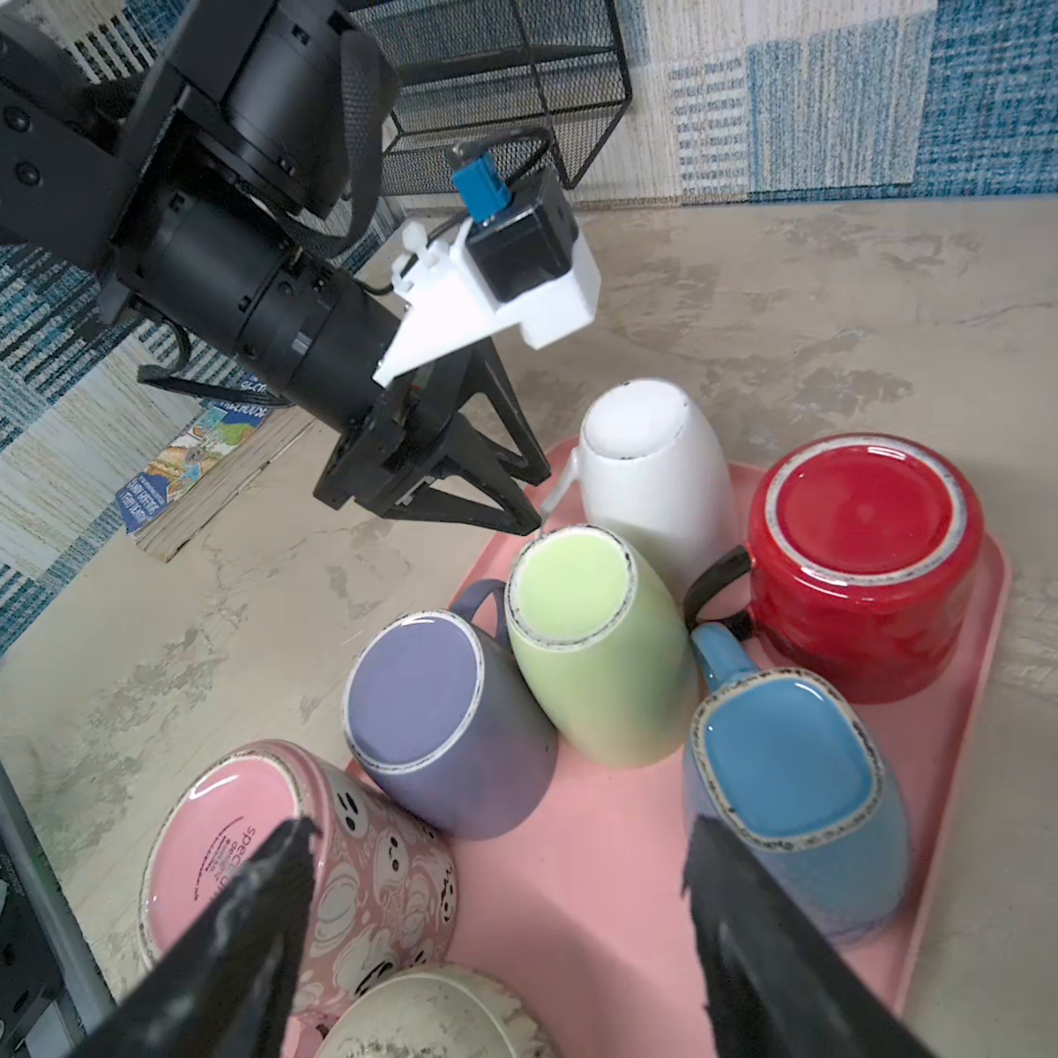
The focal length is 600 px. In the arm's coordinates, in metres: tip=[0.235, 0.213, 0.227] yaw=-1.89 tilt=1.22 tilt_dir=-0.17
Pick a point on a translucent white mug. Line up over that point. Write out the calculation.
Translucent white mug: at (648, 465)
Going straight down, the gripper lands at: (685, 993)
Offset right in the picture ~ 0.035 m (as if seen from straight overhead; perspective puts the point's pixel left of the landing spot)
Offset up in the picture ~ 0.174 m
Picture right, in the arm's axes = (cos(yaw), sin(yaw)) = (cos(-1.89), sin(-1.89)) = (-0.314, -0.949)
Picture up, in the arm's axes = (-sin(yaw), cos(yaw)) = (0.949, -0.314)
Move = offset right * picture right + offset up * picture up = 0.035 * (-0.314, -0.949) + 0.174 * (0.949, -0.314) = (0.154, -0.088) m
Goal = tip + move = (0.235, 0.213) + (0.154, -0.088) = (0.389, 0.125) m
Length of the move = sqrt(0.154**2 + (-0.088)**2) = 0.177 m
Already lined up (within 0.02 m)? 0.177 >= 0.02, so no
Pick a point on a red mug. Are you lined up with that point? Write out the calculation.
Red mug: at (866, 531)
Going straight down, the gripper lands at: (685, 993)
Offset right in the picture ~ 0.111 m
Offset up in the picture ~ 0.126 m
Picture right, in the arm's axes = (cos(yaw), sin(yaw)) = (cos(-1.89), sin(-1.89)) = (-0.314, -0.949)
Picture up, in the arm's axes = (-sin(yaw), cos(yaw)) = (0.949, -0.314)
Move = offset right * picture right + offset up * picture up = 0.111 * (-0.314, -0.949) + 0.126 * (0.949, -0.314) = (0.085, -0.145) m
Goal = tip + move = (0.235, 0.213) + (0.085, -0.145) = (0.320, 0.068) m
Length of the move = sqrt(0.085**2 + (-0.145)**2) = 0.168 m
Lined up (within 0.02 m)? 0.168 >= 0.02, so no
